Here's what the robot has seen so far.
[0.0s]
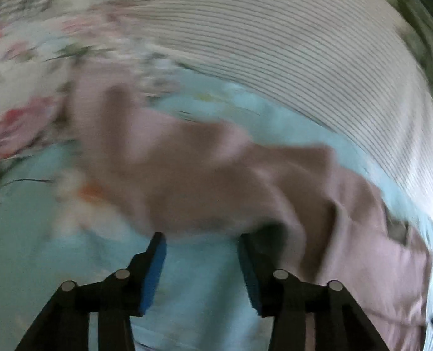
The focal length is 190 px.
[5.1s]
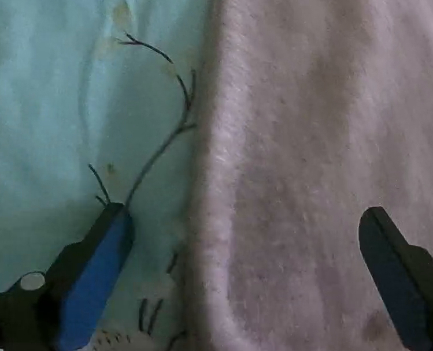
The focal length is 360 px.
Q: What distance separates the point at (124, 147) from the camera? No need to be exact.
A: Somewhere near 14 cm.
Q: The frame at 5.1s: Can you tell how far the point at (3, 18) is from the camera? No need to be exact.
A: About 14 cm.
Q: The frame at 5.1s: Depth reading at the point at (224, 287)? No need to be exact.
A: Around 12 cm.
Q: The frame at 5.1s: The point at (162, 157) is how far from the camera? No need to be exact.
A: I'd estimate 14 cm.
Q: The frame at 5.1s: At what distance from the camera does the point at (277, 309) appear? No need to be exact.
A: 12 cm.
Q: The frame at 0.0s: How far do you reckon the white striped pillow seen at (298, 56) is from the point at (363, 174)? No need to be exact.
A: I'd say 24 cm.
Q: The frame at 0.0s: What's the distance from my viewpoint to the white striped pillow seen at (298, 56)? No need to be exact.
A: 25 cm or so.
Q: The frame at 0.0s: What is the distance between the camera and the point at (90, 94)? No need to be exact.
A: Estimated at 19 cm.
